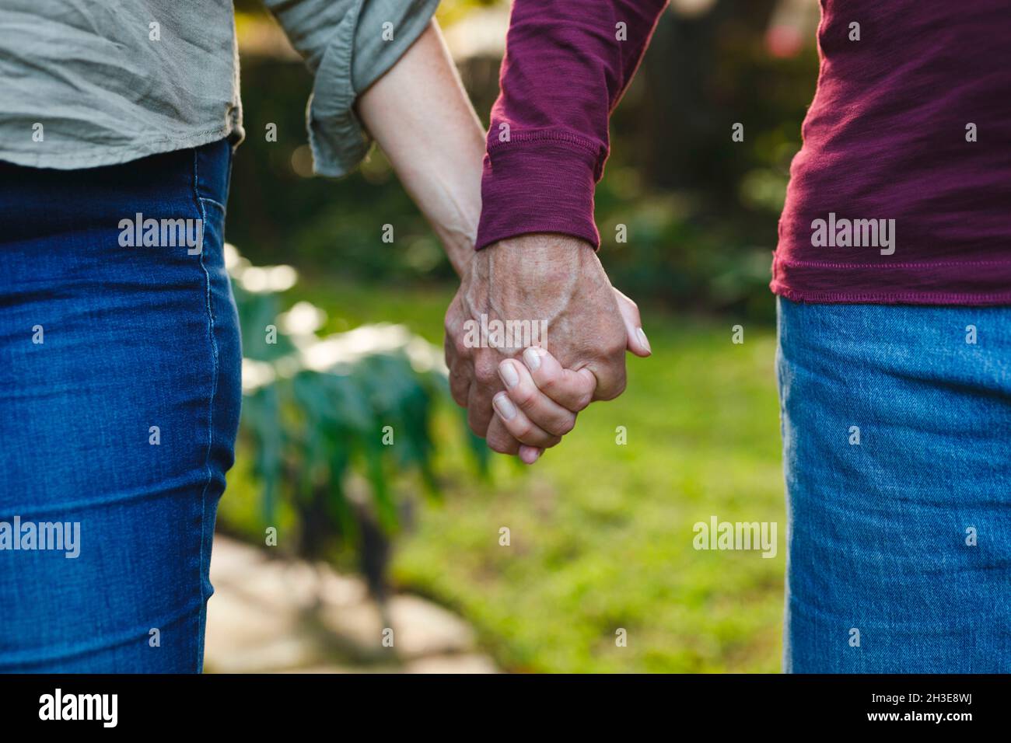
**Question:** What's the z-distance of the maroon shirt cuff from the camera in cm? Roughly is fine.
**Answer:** Close to 116 cm.

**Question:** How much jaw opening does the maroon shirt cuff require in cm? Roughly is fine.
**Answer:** That'd be about 9 cm.

